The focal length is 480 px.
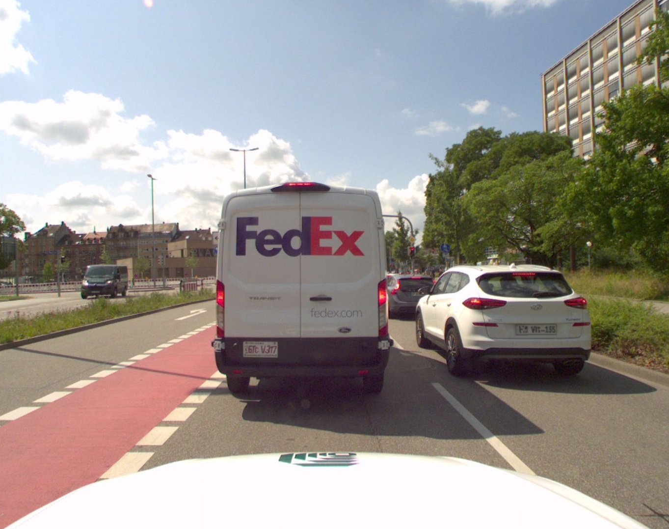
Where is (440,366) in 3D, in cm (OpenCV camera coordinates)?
(168, 163, 775)

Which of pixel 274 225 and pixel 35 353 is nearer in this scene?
pixel 274 225

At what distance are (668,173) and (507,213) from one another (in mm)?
26580

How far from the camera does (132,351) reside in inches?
364

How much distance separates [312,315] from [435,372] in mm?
2970

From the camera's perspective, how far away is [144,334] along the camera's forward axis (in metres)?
11.9

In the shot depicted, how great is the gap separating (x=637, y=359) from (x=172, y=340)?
8990mm

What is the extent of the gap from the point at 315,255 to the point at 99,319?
11368 millimetres

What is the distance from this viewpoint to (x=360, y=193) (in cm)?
548

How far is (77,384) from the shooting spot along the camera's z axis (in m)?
6.48

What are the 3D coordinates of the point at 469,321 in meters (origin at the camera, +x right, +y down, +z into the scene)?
(1.83, 0.78, 6.62)

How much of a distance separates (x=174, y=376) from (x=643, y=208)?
1680 cm

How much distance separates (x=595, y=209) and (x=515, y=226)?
51.1 ft

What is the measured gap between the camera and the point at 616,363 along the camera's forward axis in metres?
7.66

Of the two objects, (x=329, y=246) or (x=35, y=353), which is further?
(x=35, y=353)

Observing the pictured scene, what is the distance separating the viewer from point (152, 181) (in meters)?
52.5

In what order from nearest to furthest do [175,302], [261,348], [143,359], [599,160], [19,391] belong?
[261,348]
[19,391]
[143,359]
[599,160]
[175,302]

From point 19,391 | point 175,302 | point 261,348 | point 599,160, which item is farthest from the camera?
point 175,302

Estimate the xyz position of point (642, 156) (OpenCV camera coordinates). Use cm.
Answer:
(1051, -364, 1700)

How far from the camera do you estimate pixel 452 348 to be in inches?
278

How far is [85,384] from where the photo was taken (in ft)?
21.3

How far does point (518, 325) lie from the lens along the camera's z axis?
6.51 m
